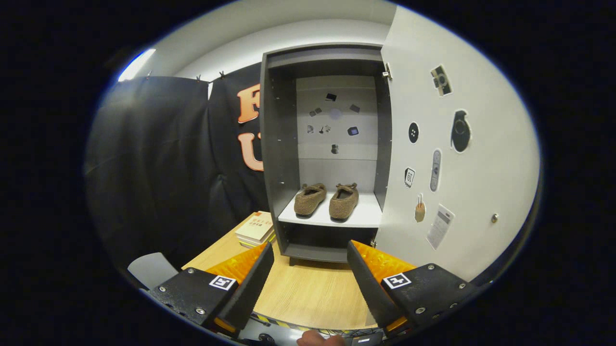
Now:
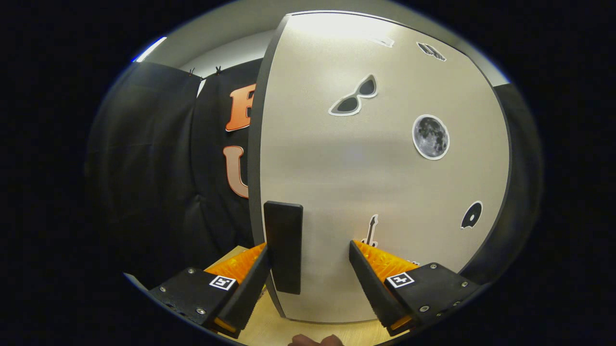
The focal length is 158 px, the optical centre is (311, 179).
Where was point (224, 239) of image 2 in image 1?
[241, 209]
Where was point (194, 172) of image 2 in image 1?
[215, 157]
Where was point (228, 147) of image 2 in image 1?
[242, 134]
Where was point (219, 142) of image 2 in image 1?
[234, 132]
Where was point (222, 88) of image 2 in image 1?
[229, 90]
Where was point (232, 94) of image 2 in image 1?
[238, 94]
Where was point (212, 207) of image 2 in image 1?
[232, 184]
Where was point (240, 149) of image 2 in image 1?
[252, 135]
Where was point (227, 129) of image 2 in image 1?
[239, 121]
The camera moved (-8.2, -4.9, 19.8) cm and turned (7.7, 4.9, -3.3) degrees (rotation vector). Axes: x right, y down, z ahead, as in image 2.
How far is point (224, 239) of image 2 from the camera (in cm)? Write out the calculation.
Match in image 1: (241, 209)
Lens distortion: too large to triangulate
Depth: about 84.4 cm
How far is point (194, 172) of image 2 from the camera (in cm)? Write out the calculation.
Match in image 1: (215, 157)
Lens distortion: too large to triangulate
Depth: about 80.0 cm
